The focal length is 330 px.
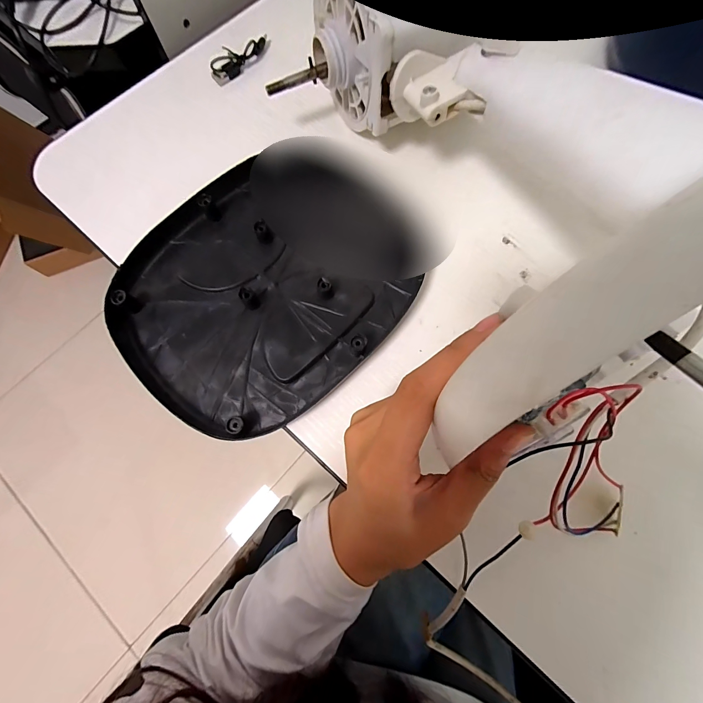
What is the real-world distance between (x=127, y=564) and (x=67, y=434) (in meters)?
0.557

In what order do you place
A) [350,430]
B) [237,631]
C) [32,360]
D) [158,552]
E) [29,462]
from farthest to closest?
[158,552] > [29,462] > [32,360] > [237,631] > [350,430]

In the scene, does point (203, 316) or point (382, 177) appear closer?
point (203, 316)

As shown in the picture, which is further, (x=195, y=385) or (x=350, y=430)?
(x=195, y=385)

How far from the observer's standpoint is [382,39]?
0.691ft

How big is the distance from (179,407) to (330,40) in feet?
0.942

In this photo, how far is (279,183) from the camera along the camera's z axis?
28.1 cm

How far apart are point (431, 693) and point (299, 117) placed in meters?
0.554

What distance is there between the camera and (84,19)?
35.2 centimetres

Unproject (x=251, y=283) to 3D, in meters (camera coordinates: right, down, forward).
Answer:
(-0.078, -0.053, 0.254)

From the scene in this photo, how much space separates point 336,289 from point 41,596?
172.4 cm

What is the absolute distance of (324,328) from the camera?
24.4cm

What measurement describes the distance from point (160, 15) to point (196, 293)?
33.2cm

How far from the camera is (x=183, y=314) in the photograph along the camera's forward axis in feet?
0.830

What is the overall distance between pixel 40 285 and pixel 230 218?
3.774ft

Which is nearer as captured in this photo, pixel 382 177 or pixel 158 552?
pixel 382 177

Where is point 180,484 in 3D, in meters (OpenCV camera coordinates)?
(-0.711, 0.552, 1.356)

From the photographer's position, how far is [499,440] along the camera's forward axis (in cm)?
12.6

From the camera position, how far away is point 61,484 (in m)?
1.154

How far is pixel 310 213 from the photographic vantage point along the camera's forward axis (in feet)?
0.907

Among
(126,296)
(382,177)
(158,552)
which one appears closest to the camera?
(126,296)

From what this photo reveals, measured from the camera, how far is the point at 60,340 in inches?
39.10

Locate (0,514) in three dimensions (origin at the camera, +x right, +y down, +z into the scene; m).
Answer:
(-1.162, 0.539, 1.081)
